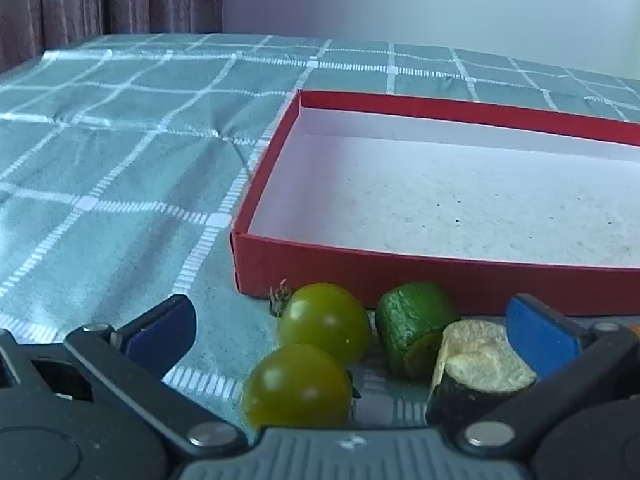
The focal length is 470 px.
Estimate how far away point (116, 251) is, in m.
0.220
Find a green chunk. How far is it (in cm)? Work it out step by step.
Position in the image: (413, 313)
Edges: (390, 368), (432, 283)
Apparent size = √((432 - 390)² + (368 - 283)²) = 95 px
Actual size ≈ 3.6 cm
Distance = focal length × actual size / apparent size = 470 × 3.6 / 95 = 17.8 cm
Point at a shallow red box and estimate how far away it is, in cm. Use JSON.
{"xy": [370, 193], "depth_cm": 28.6}
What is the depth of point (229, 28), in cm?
134.2
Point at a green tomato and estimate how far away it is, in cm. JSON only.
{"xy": [296, 387], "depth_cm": 13.2}
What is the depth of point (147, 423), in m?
0.063
